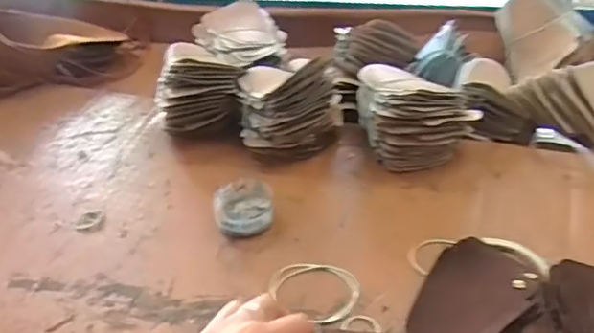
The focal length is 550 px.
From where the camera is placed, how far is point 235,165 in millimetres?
689

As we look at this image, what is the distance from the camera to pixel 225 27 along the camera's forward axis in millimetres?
864

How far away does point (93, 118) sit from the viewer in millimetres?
796

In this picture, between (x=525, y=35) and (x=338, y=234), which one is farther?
(x=525, y=35)

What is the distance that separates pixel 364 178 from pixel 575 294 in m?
0.273

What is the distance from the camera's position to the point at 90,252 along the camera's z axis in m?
0.582

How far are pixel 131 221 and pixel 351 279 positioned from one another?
25.6cm

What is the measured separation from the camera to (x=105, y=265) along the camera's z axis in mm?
564

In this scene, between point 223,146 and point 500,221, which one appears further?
point 223,146

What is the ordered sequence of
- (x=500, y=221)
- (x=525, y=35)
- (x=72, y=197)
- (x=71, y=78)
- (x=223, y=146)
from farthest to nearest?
(x=71, y=78)
(x=525, y=35)
(x=223, y=146)
(x=72, y=197)
(x=500, y=221)

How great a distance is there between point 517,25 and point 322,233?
1.481 feet

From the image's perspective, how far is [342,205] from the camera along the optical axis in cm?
62.0

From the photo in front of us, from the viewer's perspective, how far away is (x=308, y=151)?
692 millimetres

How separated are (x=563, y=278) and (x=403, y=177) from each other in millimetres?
236

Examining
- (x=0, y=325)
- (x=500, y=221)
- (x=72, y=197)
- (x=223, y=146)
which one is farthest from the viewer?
(x=223, y=146)

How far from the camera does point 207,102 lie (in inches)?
27.63

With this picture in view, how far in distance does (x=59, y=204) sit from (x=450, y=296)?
44.3cm

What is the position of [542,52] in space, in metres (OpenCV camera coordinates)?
(0.343, -0.160, 0.772)

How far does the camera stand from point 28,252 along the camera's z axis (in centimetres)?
58.3

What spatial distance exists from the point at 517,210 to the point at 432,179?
100 mm

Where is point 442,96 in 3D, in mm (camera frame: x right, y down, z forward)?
(165, -80, 629)

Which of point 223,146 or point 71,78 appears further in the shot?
point 71,78

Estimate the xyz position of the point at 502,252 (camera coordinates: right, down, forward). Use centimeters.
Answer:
(19.7, 8.2, 53.2)
